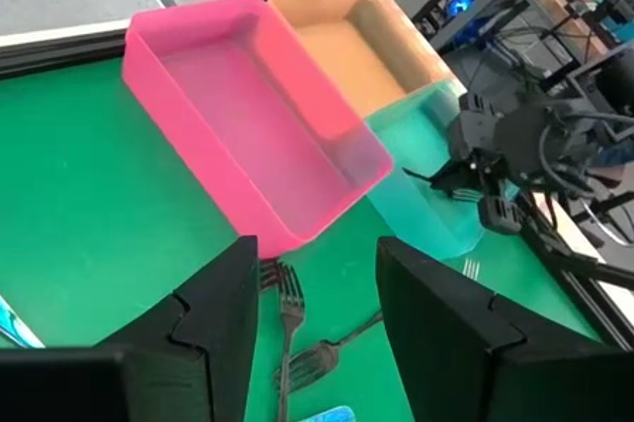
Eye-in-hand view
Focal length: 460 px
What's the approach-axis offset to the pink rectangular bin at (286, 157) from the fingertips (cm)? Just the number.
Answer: 39.2
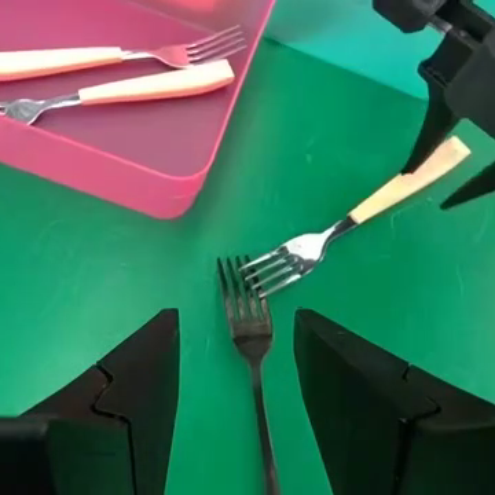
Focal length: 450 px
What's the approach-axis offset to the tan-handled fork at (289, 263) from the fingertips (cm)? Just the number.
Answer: 17.1
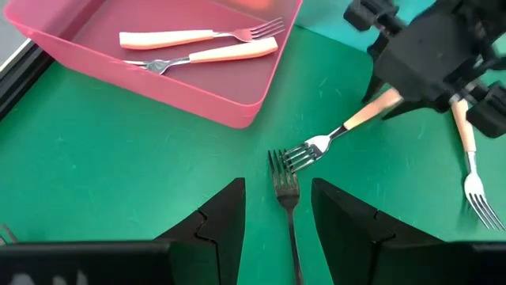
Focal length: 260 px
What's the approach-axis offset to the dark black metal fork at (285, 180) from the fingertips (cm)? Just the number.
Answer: 14.3
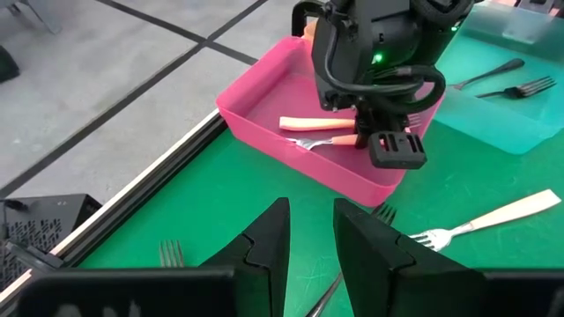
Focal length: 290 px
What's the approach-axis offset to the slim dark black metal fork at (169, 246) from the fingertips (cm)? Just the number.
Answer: 18.1
